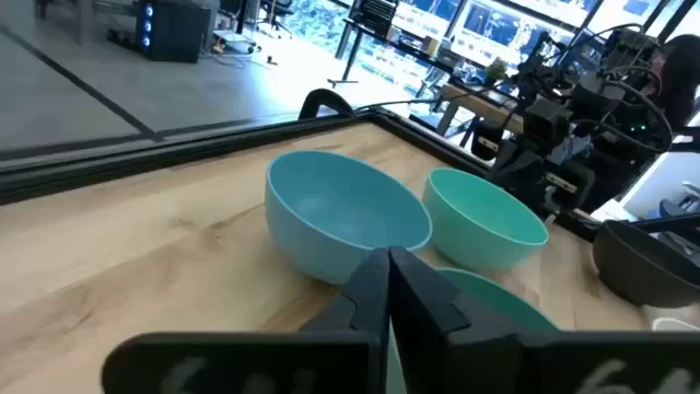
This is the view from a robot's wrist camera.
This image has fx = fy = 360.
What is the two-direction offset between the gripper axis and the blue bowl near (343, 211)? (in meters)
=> Go 0.021 m to the left and 0.082 m down.
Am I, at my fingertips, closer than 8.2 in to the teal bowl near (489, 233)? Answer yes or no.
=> No
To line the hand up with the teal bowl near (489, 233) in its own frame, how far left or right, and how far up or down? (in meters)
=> To line the gripper up with the teal bowl near (489, 233) in its own frame, it should move 0.123 m to the right and 0.094 m down.
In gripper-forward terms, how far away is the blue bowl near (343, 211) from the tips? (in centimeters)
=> About 24.7 cm along the axis.
